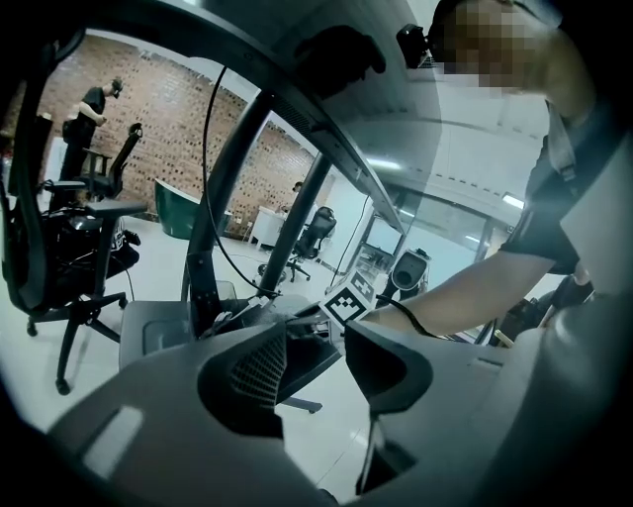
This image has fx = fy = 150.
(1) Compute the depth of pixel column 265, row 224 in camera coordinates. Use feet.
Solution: roughly 9.6 ft
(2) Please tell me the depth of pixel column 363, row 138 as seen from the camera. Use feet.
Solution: roughly 0.7 ft
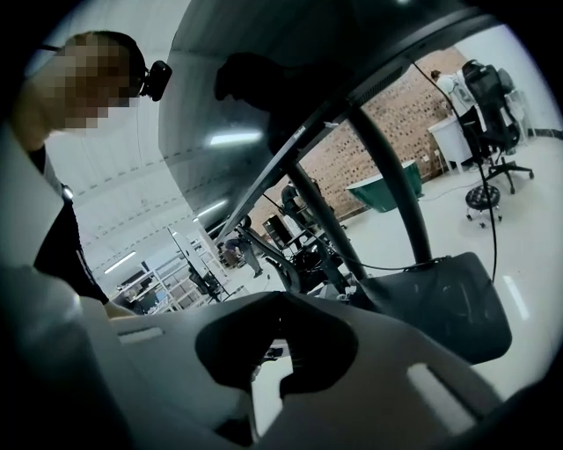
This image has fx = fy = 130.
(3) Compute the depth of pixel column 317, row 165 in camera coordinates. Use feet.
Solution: roughly 9.4 ft
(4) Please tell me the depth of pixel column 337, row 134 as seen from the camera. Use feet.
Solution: roughly 7.6 ft
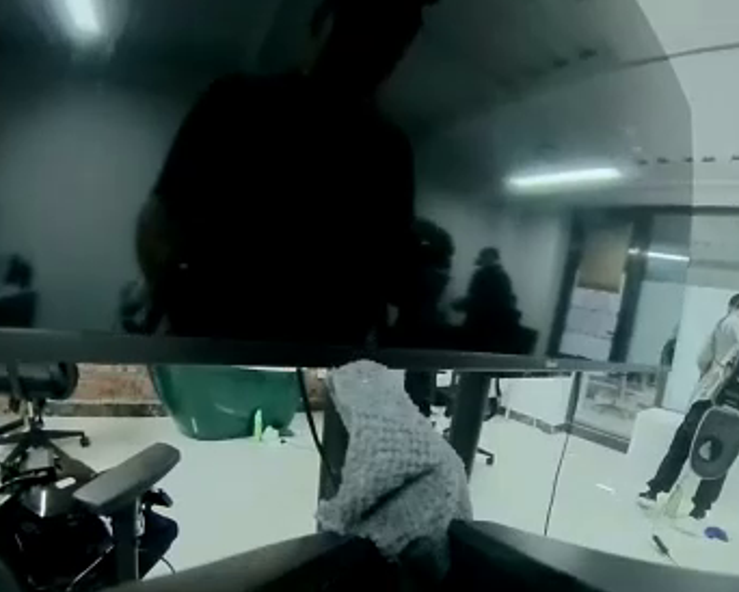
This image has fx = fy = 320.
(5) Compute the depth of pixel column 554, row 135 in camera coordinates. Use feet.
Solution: roughly 0.9 ft
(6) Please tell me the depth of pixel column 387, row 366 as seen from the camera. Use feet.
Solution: roughly 0.6 ft
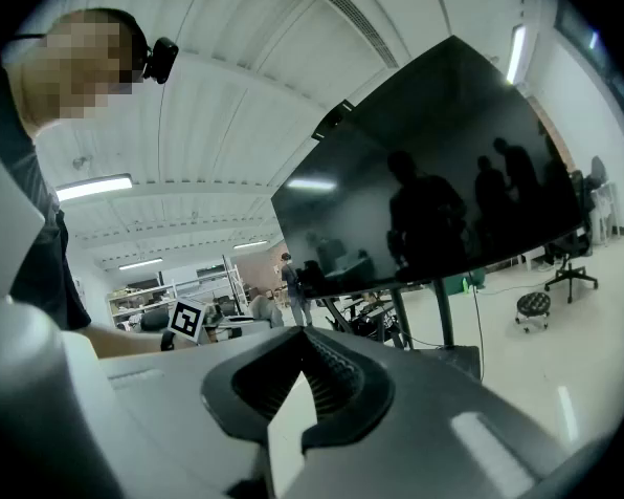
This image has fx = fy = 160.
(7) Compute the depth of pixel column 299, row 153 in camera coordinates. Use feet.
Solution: roughly 8.2 ft
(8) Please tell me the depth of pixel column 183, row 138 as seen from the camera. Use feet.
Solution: roughly 4.5 ft
